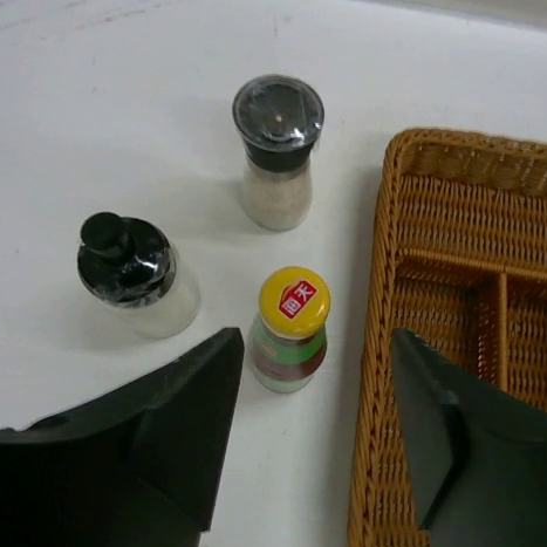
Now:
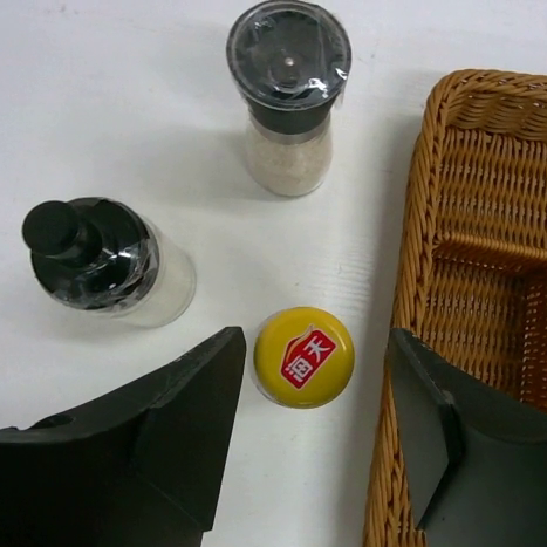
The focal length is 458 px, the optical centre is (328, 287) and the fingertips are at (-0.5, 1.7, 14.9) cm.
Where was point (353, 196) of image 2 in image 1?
[330, 229]
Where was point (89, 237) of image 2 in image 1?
[128, 242]
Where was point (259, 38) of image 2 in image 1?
[256, 101]
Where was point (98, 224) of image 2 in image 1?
[133, 235]
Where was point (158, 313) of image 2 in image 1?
[168, 323]
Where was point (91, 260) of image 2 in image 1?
[127, 261]
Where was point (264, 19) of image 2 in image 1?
[260, 89]
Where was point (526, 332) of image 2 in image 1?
[479, 336]
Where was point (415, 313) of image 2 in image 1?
[383, 313]
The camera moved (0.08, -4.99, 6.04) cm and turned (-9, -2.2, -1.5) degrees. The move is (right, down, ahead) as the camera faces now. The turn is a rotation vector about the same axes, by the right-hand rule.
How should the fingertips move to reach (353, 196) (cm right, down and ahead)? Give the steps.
Same point in image 1: (330, 229)
Lens distortion: small
Without the rotation = (330, 229) rotated by (9, 2.2, 1.5) degrees = (351, 154)
Shift in y = 154 - 196 = -42 px
Pixels from centre = 154 - 287 = -133 px
Depth = (focal length · move down - pixels from centre · move ahead) / shift = (458 · (-4.99) - (-133) · 6.04) / (-42) = (-2285.42 - (-803.32)) / (-42) = -1482.1 / (-42) = 35.3 cm
Right of the camera = (x - centre x) · depth / focal length = (353 - 328) · 35.3 / 458 = 1.9 cm
Down from the camera = (y - centre y) · depth / focal length = (196 - 287) · 35.3 / 458 = -7.0 cm
From the fingertips = (right, down, depth) - fingertips = (1.9, -7.0, 35.3) - (-0.5, 1.7, 14.9) = (2.4, -8.7, 20.4) cm
Between the fingers? no
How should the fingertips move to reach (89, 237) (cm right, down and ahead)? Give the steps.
Same point in image 1: (128, 242)
Lens distortion: small
Without the rotation = (128, 242) rotated by (9, 2.2, 1.5) degrees = (145, 164)
Shift in y = 164 - 237 = -73 px
Pixels from centre = 164 - 287 = -123 px
Depth = (focal length · move down - pixels from centre · move ahead) / shift = (458 · (-4.99) - (-123) · 6.04) / (-73) = (-2285.42 - (-742.92)) / (-73) = -1542.5 / (-73) = 21.1 cm
Right of the camera ≈ -11.1 cm
Down from the camera ≈ -2.4 cm
From the fingertips = (right, down, depth) - fingertips = (-11.1, -2.4, 21.1) - (-0.5, 1.7, 14.9) = (-10.6, -4.1, 6.2) cm
Between the fingers? no
